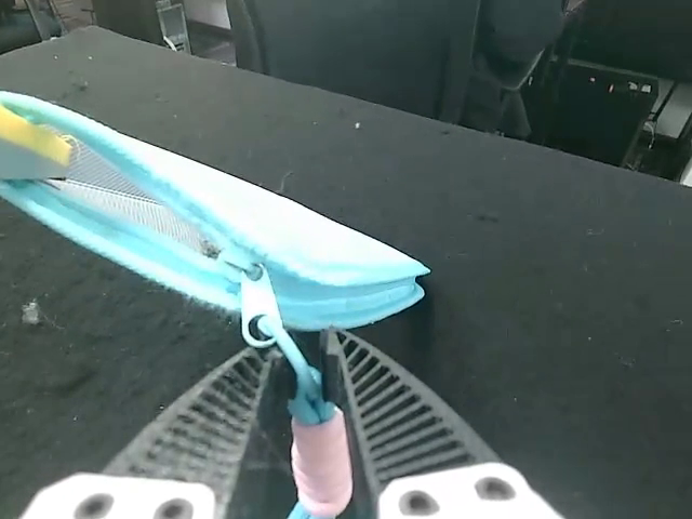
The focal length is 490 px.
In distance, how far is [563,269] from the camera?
0.319m

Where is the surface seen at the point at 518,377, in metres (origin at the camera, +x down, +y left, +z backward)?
(0.065, -0.094, -0.259)

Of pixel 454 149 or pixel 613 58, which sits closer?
pixel 454 149

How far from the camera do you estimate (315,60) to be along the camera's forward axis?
0.708m

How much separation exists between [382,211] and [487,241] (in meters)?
0.078

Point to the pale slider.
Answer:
(256,308)

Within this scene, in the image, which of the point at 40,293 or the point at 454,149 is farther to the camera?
the point at 454,149

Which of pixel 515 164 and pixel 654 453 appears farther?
pixel 515 164

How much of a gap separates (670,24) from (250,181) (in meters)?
1.276

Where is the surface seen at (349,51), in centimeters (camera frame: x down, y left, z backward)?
(-28.5, -1.4, -69.1)

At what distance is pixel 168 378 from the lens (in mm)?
255

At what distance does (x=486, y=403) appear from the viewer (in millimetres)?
249

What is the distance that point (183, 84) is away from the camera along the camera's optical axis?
1.722ft

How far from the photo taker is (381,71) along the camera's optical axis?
702 millimetres

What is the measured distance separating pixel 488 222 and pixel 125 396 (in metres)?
0.258

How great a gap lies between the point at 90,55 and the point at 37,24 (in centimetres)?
148.4

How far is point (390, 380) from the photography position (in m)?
0.105

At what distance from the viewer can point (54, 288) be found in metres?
0.303
